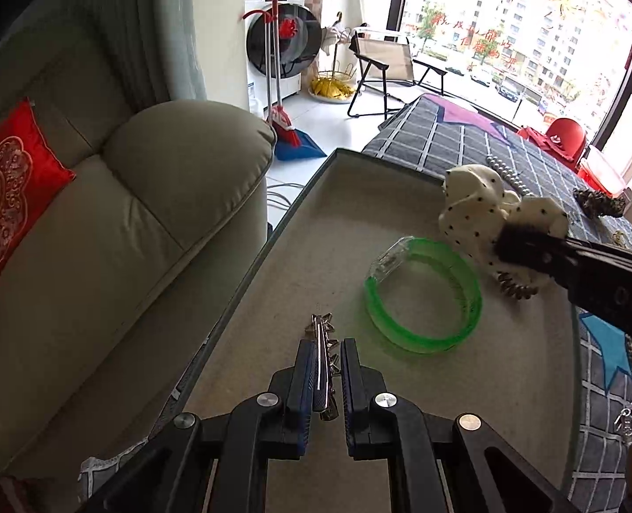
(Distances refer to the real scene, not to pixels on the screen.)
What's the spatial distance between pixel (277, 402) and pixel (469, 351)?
I get 13 cm.

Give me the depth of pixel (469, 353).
It's about 14 cm away.

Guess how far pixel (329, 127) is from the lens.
140 cm or so.

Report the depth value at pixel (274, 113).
Depth: 107 cm.

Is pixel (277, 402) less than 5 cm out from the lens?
Nope.

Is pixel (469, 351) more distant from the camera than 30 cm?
Nope.

